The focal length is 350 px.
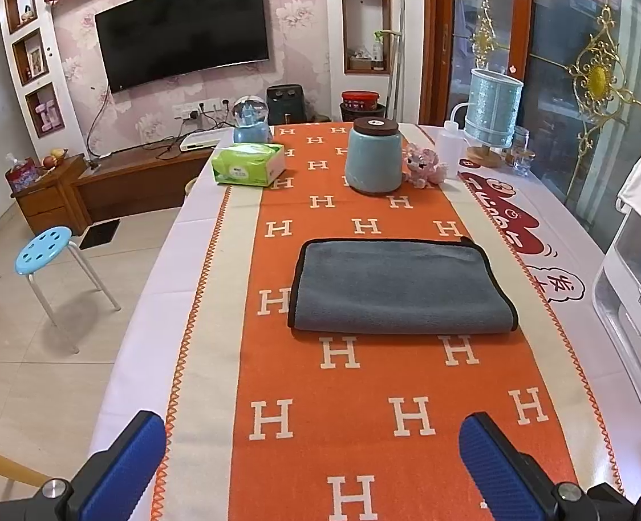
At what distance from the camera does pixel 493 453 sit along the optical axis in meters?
0.08

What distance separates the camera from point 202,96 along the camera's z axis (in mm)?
2118

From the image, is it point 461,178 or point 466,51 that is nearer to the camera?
point 461,178

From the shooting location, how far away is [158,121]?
7.158 feet

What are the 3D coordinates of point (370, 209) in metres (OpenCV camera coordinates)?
(0.094, -0.098, 0.657)

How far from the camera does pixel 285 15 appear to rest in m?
1.82

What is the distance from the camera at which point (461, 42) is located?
131.9 cm

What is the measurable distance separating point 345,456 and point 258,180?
1.894 ft

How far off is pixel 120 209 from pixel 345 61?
5.920ft

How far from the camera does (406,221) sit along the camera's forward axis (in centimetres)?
62.4

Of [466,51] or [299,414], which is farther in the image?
[466,51]

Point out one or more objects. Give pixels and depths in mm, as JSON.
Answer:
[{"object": "blue lamp", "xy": [494, 106], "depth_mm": 729}, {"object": "blue jar", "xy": [374, 157], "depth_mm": 651}, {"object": "blue stool", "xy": [46, 246], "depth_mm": 1173}, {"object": "orange H-patterned runner", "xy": [368, 443], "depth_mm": 318}, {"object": "pink toy", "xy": [422, 163], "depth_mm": 704}, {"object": "green tissue pack", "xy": [248, 166], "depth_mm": 715}]

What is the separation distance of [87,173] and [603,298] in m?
2.75

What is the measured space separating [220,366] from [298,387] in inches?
3.95

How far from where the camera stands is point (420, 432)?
324 millimetres

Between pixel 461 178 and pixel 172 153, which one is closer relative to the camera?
pixel 461 178

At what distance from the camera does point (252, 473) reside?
293 millimetres

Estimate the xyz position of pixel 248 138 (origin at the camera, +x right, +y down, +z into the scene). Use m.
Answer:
(-0.183, -0.326, 0.875)
